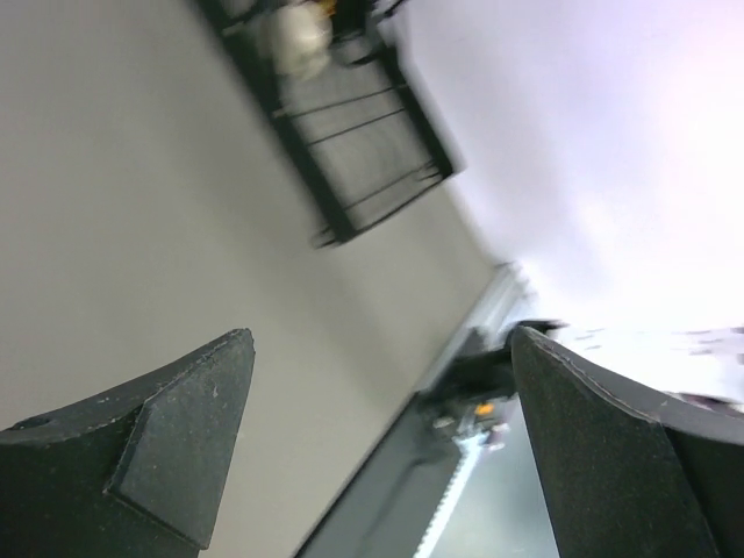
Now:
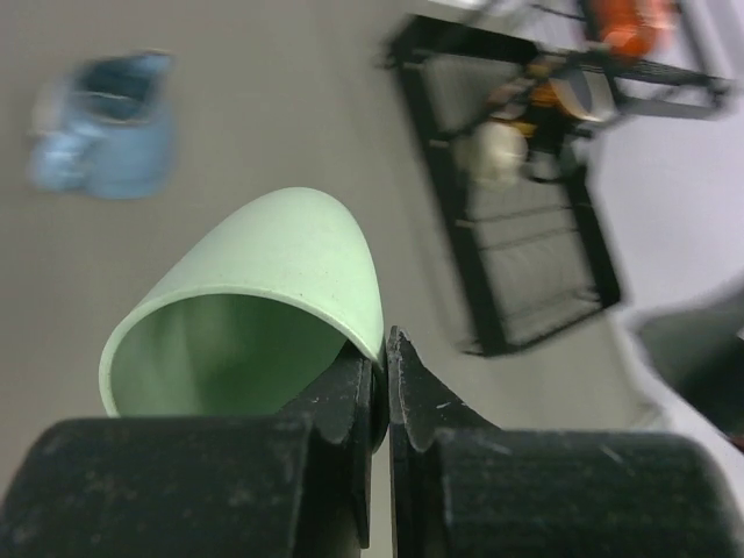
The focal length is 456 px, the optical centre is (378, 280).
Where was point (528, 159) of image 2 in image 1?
[335, 41]
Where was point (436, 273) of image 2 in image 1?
[269, 174]
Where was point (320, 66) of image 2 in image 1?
out of view
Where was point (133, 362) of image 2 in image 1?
out of view
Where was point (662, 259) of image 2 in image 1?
[482, 126]
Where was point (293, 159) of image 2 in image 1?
[58, 67]
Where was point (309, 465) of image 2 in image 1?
on the gripper
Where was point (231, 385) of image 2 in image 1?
out of view
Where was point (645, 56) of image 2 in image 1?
out of view
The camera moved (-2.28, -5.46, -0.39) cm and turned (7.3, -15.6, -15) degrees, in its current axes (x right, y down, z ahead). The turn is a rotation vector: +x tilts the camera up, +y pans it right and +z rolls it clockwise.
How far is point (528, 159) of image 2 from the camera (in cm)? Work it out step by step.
Same point in image 1: (335, 41)
Lens distortion: small
Without the rotation = (335, 41) rotated by (-7.3, 15.6, 15) degrees = (513, 118)
Shift in y = 118 - 159 = -41 px
Pixels from centre = 118 - 280 = -162 px
Depth = (focal length * move down - pixels from centre * move ahead) / shift = (456 * (-5.46) - (-162) * (-0.39)) / (-41) = (-2489.76 - 63.18) / (-41) = -2552.94 / (-41) = 62.3 cm
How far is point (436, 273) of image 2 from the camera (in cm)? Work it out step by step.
Same point in image 1: (269, 174)
Lens distortion: small
Without the rotation = (269, 174) rotated by (-7.3, 15.6, 15) degrees = (417, 227)
Shift in y = 227 - 273 = -46 px
Pixels from centre = 227 - 280 = -53 px
Depth = (focal length * move down - pixels from centre * move ahead) / shift = (456 * (-5.46) - (-53) * (-0.39)) / (-46) = (-2489.76 - 20.67) / (-46) = -2510.43 / (-46) = 54.6 cm
